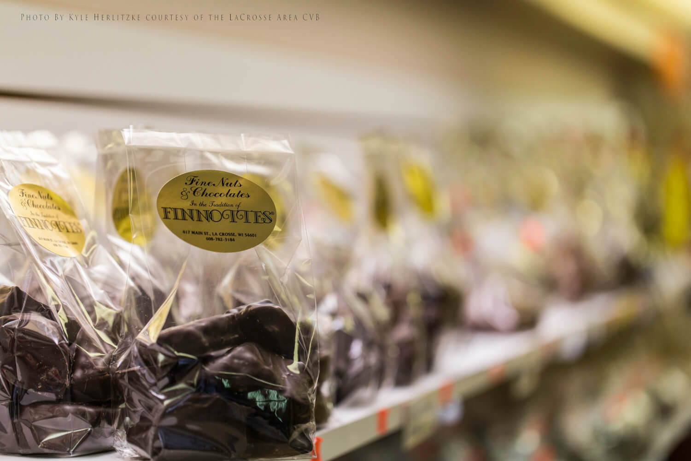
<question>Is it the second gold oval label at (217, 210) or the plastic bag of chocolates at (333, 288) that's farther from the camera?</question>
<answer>The plastic bag of chocolates.</answer>
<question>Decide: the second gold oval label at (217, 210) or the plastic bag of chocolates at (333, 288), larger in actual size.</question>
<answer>The plastic bag of chocolates.</answer>
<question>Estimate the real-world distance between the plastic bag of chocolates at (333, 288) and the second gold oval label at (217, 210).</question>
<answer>5.6 inches.</answer>
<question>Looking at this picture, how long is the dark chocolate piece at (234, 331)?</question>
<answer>2.4 inches.</answer>
